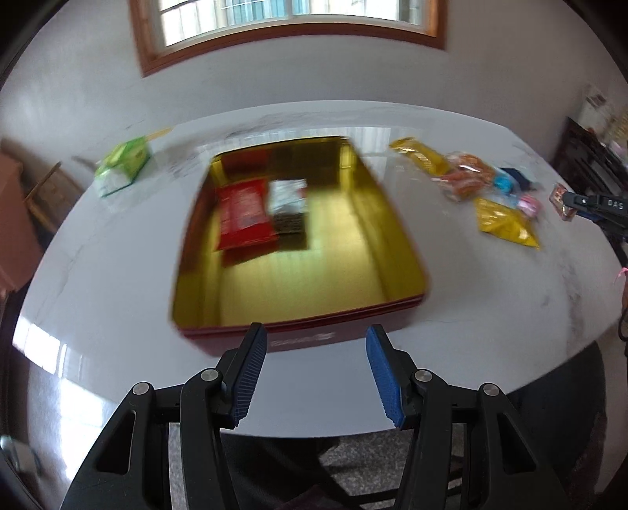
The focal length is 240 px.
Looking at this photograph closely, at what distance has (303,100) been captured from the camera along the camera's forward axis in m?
0.985

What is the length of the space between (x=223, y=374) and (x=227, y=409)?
1.6 cm

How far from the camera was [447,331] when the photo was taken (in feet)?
0.573

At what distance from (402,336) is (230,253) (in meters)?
0.178

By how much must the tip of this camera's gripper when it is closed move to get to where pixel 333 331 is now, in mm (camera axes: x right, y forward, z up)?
(14, 46, -14)

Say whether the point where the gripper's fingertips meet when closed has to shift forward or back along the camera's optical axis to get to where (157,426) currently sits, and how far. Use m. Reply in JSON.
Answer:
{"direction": "back", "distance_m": 0.078}

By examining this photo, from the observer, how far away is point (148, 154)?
1.345 feet

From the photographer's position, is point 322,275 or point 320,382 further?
point 322,275

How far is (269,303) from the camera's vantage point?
0.653ft

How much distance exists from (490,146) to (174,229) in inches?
25.76

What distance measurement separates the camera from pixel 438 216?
0.256 metres

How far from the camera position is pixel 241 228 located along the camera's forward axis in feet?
0.762

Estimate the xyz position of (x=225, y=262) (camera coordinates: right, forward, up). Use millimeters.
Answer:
(-88, 226, 3)

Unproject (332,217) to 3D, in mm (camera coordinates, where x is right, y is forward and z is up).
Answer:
(18, 258, 52)

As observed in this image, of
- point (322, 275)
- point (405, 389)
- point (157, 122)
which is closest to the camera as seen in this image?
point (405, 389)

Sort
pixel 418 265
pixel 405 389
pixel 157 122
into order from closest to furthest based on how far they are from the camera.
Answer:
pixel 405 389 → pixel 418 265 → pixel 157 122

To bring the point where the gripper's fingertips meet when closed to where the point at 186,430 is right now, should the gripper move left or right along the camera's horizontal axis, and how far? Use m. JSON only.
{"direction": "left", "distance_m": 0.035}

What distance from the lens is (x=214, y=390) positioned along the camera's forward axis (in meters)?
0.067

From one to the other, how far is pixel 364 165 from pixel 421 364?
0.193 meters

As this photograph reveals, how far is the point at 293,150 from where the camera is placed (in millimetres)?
285

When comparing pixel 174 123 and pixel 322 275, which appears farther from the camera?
pixel 174 123

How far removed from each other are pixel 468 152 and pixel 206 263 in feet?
1.617

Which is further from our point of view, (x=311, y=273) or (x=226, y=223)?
(x=226, y=223)

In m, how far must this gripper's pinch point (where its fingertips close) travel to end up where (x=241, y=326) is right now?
0.046

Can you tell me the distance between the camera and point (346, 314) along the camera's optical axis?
5.70 inches

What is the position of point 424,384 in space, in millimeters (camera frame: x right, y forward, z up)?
(37, 69, -40)

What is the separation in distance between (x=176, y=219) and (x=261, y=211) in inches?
5.03
